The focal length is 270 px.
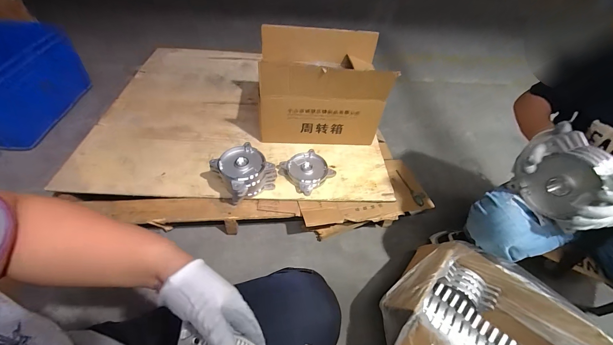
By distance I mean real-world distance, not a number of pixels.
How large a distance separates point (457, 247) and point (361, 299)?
0.292 metres

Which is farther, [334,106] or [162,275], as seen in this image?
[334,106]

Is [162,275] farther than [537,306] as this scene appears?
No

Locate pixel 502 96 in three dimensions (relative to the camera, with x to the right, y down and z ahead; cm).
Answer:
(114.4, -44.3, 160.2)

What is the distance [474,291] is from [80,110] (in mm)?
1570

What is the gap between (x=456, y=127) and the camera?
1275mm

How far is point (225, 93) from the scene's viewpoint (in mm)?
1164

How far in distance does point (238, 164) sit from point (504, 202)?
0.661 m

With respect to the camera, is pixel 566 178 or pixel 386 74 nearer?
pixel 566 178

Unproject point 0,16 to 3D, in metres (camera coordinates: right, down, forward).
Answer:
(-1.364, -0.698, 1.223)

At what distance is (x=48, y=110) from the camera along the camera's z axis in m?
1.110

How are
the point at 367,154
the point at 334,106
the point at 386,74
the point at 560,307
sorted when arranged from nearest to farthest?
the point at 560,307, the point at 386,74, the point at 334,106, the point at 367,154

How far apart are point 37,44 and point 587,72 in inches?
72.44

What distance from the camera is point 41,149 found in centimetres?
103.9

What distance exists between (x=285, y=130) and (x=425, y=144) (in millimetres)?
710

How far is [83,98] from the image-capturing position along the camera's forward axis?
48.11 inches

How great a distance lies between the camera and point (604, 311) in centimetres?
73.5

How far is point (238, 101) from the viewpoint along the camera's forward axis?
1162mm

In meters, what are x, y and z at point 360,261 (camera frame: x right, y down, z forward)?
(0.170, 0.277, 0.858)

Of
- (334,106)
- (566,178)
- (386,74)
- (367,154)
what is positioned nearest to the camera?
(566,178)

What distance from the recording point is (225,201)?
2.780 ft

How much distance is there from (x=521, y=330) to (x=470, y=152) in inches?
29.88

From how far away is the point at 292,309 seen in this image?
41.3 cm
